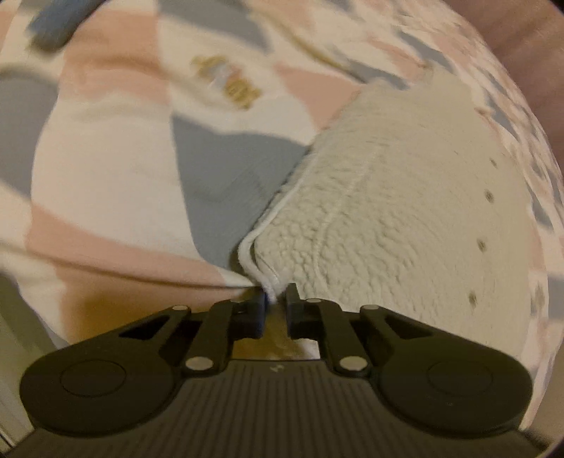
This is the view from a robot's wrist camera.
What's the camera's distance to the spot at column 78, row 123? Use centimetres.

The camera is 16.0 centimetres from the spot at column 78, row 123.

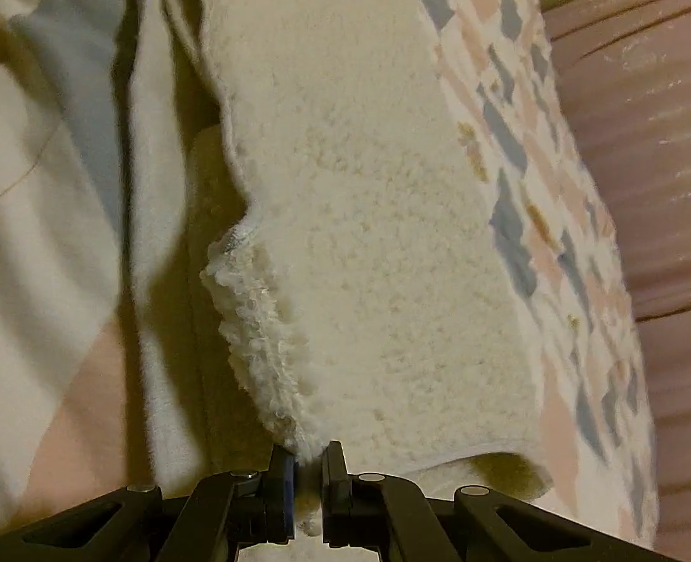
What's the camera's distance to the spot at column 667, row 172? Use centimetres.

The camera is 160.9 centimetres from the spot at column 667, row 172.

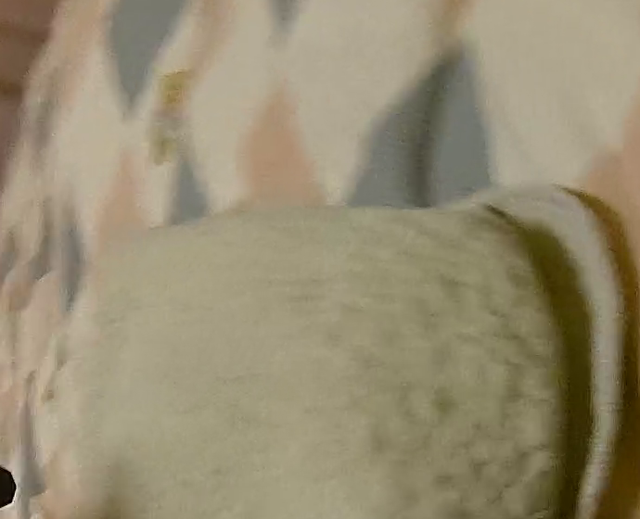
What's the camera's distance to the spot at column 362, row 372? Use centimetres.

The camera is 18.5 centimetres from the spot at column 362, row 372.

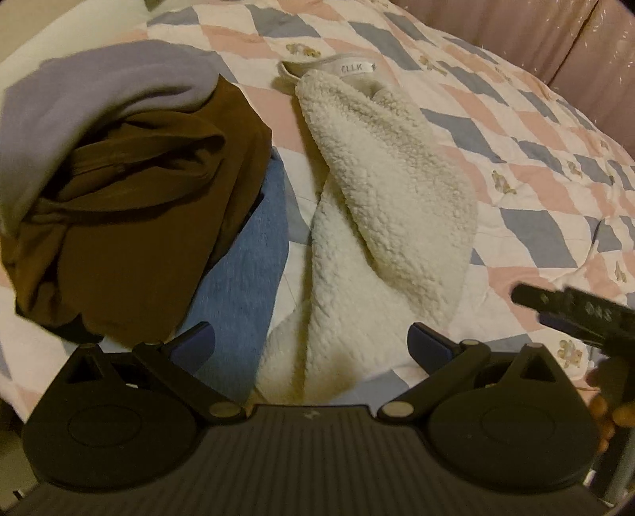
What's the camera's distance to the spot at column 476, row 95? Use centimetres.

The camera is 55.8 centimetres from the spot at column 476, row 95.

